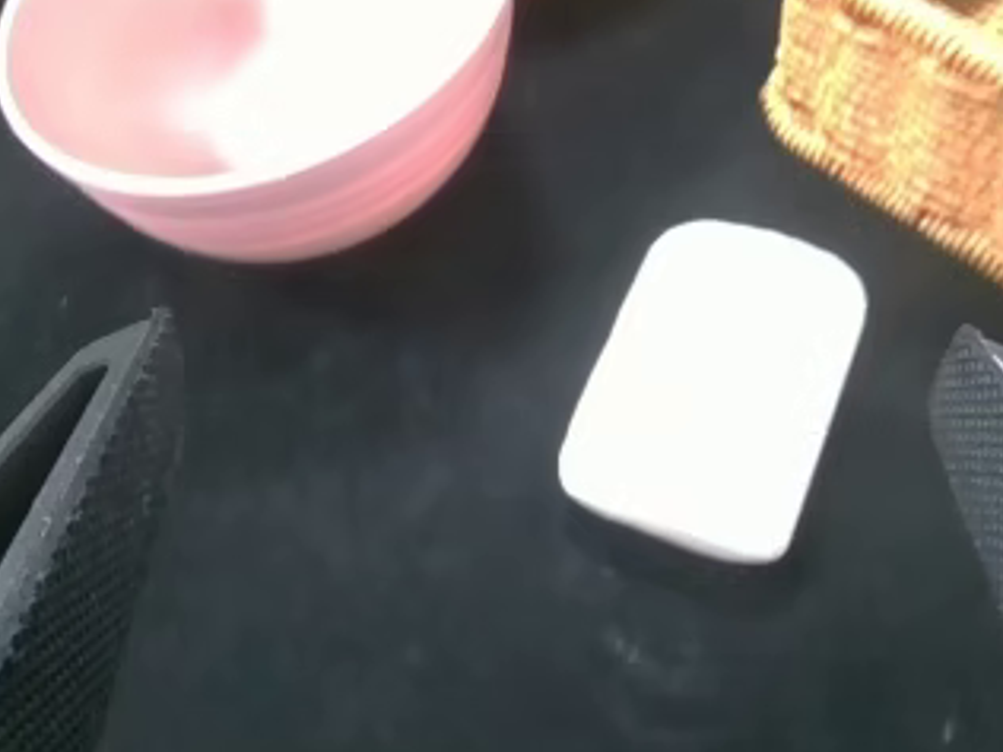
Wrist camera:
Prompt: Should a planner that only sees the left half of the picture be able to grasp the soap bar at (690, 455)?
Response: No

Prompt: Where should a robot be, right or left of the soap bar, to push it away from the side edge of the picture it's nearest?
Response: Right

